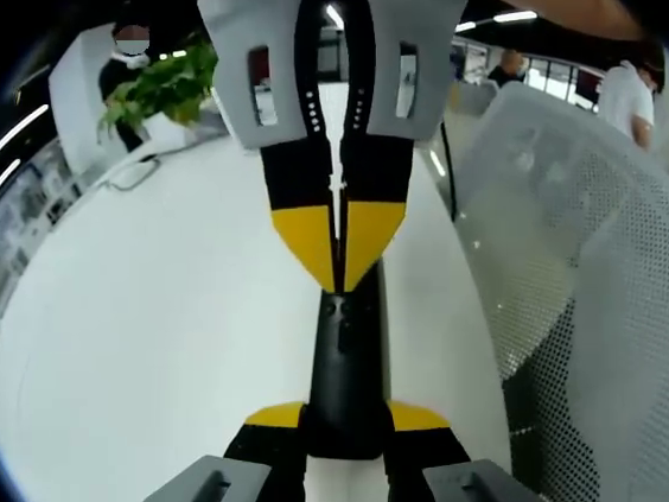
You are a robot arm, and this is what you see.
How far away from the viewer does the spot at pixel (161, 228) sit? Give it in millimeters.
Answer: I'd say 278 millimeters.
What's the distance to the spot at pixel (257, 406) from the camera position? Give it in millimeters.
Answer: It's 127 millimeters away.
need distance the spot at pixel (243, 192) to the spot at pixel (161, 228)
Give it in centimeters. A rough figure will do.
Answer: Around 12 centimeters.
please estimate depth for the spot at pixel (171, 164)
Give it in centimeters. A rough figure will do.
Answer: Roughly 47 centimeters.
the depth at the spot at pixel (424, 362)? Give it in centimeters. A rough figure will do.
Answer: Looks like 13 centimeters.
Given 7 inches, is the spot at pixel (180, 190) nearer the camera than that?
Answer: no
